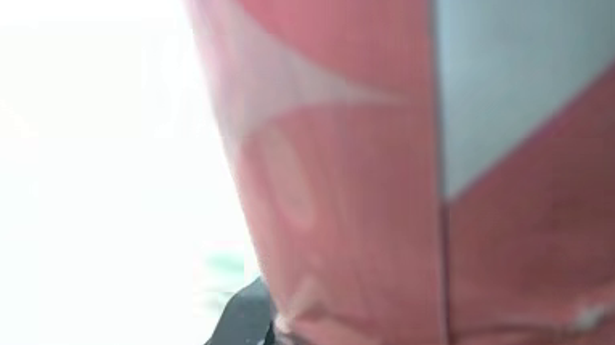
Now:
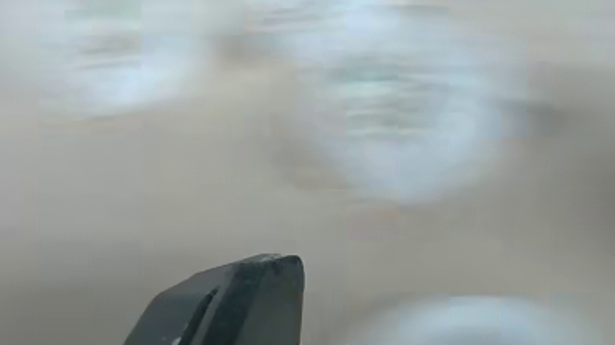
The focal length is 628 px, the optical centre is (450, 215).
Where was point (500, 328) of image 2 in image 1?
out of view
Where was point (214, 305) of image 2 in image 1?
on the gripper
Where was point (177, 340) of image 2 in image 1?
on the gripper
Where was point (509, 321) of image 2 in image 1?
out of view
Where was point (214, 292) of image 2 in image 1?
on the gripper
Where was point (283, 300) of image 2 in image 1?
on the gripper
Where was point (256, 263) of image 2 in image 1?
on the gripper
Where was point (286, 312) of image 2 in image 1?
on the gripper
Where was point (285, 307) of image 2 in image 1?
on the gripper
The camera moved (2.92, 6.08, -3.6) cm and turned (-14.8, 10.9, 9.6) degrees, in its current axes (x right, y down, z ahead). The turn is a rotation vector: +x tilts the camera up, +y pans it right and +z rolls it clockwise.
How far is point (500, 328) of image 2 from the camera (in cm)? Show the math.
Match in image 1: out of view, so can't triangulate
Depth by eye: about 17.2 cm
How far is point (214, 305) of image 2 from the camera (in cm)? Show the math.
Match in image 1: it moves with the camera, so can't triangulate
Depth by eye: about 7.1 cm
